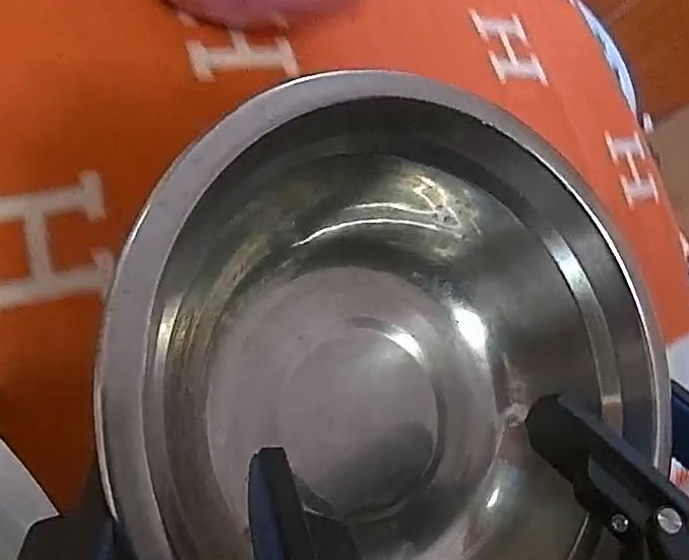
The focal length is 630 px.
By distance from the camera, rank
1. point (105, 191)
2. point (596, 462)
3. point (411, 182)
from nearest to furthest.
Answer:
point (596, 462) < point (411, 182) < point (105, 191)

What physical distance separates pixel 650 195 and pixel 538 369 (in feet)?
0.851

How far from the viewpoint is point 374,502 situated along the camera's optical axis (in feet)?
0.547

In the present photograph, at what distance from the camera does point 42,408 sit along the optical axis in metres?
0.162

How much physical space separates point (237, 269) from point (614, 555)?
0.125 metres

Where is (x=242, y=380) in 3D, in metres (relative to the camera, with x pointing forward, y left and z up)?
(0.151, 0.025, -0.025)

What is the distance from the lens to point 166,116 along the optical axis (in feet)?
0.690

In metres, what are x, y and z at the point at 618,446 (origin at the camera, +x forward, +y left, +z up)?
(0.143, -0.071, -0.039)

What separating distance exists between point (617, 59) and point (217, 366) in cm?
114.2

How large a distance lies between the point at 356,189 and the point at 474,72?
18.4cm

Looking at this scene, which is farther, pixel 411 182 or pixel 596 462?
pixel 411 182

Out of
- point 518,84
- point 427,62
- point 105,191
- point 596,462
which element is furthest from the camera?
point 518,84

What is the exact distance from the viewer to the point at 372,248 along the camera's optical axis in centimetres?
17.1

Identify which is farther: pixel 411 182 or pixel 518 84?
pixel 518 84

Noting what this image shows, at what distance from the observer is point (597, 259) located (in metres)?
0.169

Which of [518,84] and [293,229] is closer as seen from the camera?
[293,229]

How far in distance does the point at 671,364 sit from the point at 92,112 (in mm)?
333

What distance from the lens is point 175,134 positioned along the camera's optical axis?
21.0cm

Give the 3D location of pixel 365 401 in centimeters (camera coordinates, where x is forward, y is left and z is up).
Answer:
(17.0, -0.6, -3.3)

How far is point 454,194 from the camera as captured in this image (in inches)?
6.70

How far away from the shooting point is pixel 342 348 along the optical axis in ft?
0.554

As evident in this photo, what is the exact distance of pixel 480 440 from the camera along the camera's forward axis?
0.180m

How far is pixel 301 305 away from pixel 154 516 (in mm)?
79
